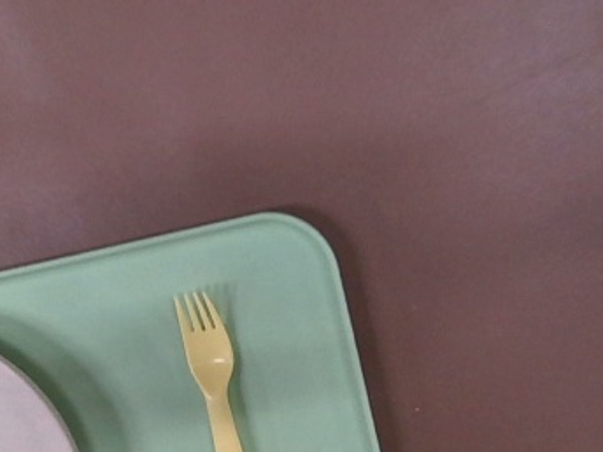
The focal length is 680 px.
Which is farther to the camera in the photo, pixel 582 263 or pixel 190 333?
pixel 190 333

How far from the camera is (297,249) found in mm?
345

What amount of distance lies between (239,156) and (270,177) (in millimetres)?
19

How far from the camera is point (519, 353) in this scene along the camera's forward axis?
33.9 centimetres

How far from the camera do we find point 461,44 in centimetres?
32.2

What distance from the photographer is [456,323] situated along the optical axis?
341 mm

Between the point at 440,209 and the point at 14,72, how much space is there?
23.2 cm

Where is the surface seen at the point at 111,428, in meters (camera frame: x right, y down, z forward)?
(-0.107, 0.114, 0.376)

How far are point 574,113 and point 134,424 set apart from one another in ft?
0.918

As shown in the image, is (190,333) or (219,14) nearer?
(219,14)

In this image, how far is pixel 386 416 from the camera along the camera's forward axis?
35.4 cm

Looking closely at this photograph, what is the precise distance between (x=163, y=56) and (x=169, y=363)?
0.530 feet

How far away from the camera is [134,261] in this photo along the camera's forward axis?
360mm

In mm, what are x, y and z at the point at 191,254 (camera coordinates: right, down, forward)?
(-57, 15, 354)

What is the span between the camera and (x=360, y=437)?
0.355 meters

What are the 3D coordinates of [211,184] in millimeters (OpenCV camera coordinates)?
(-46, -21, 349)

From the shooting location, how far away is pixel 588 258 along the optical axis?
1.075ft

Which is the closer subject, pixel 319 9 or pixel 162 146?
pixel 319 9

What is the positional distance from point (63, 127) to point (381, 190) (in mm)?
169

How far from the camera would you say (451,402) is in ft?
1.141

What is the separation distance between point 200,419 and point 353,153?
0.545 ft
